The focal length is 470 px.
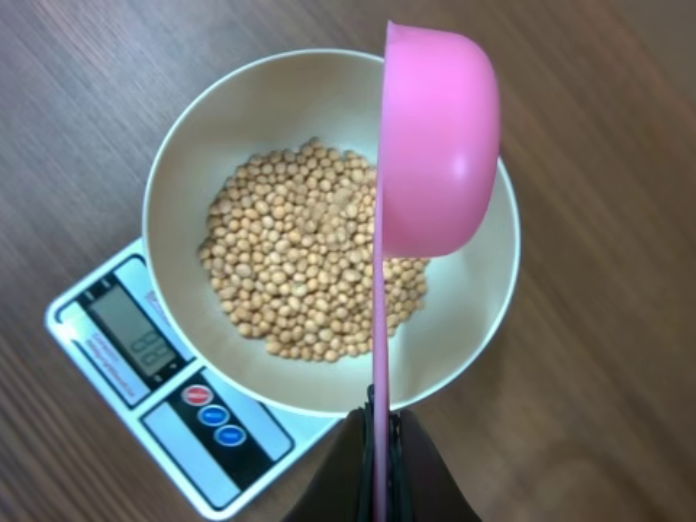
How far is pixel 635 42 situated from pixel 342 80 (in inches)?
12.18

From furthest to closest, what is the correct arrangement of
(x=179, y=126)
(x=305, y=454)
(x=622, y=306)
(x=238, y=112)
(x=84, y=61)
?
(x=622, y=306) → (x=84, y=61) → (x=305, y=454) → (x=238, y=112) → (x=179, y=126)

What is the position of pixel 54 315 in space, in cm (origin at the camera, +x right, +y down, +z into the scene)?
(-15.7, 2.9, 26.4)

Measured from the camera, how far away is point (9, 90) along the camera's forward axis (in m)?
0.30

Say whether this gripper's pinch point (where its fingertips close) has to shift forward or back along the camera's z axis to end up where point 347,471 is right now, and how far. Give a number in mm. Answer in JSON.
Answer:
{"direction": "back", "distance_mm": 27}

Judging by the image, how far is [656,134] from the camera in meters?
0.37

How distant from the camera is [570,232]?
0.34 m

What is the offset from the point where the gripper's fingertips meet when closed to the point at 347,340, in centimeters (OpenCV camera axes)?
(-0.7, 0.8, 15.9)

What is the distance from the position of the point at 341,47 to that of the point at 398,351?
0.22 meters

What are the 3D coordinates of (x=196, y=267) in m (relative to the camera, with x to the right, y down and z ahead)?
(-0.073, 0.003, 0.235)

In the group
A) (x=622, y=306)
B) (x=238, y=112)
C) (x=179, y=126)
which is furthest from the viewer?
(x=622, y=306)

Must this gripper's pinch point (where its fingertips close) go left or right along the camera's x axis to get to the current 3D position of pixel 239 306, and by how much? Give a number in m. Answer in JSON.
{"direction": "left", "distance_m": 0.061}

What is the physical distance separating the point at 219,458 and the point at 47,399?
0.10 metres

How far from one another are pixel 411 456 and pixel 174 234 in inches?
6.97

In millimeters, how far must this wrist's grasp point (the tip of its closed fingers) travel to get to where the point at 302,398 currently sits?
116

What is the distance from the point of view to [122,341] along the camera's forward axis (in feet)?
0.87

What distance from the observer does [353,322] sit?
0.825 ft

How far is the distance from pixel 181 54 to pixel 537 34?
273 mm

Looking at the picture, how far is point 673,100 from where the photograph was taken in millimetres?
382

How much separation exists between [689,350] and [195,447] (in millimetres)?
356

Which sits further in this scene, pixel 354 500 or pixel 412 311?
pixel 412 311

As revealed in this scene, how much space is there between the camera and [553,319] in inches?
12.84

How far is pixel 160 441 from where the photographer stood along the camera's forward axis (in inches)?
10.25

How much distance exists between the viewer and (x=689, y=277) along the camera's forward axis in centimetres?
35.2

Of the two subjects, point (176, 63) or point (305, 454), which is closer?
point (305, 454)

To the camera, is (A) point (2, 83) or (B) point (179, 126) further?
(A) point (2, 83)

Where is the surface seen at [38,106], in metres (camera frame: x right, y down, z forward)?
(-0.187, -0.094, 0.298)
